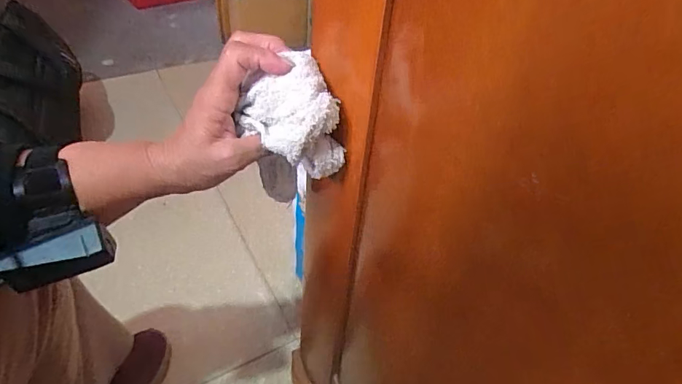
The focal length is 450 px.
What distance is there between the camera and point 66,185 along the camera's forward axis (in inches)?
12.85

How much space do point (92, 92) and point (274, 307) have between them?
89.5 centimetres

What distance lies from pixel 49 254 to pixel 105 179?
63 mm

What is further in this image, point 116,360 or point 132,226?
point 132,226

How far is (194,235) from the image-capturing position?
3.117ft

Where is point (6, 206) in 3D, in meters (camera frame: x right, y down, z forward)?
(-0.230, 0.010, 0.308)

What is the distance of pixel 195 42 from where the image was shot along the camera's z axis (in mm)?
1710

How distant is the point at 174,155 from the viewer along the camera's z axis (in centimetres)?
33.7

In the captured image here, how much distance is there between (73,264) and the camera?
311mm

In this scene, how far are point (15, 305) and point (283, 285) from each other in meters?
0.517

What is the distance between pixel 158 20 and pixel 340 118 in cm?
163.2

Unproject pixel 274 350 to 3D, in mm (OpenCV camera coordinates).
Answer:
(-114, 270, 765)

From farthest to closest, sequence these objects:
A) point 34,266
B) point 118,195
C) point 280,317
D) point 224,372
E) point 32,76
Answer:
point 32,76, point 280,317, point 224,372, point 118,195, point 34,266

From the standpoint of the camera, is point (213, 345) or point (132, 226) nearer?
point (213, 345)

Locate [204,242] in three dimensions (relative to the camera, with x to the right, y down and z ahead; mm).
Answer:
(-286, 105, 938)

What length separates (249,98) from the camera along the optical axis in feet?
1.084

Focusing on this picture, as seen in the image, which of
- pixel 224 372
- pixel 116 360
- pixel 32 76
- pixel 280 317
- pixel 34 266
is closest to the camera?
pixel 34 266

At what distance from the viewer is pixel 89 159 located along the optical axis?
33.5 centimetres

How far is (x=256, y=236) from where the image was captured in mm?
981

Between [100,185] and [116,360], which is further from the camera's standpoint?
[116,360]

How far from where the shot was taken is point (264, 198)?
0.993 metres

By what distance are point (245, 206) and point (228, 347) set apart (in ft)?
1.105

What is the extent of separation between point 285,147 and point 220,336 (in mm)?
567
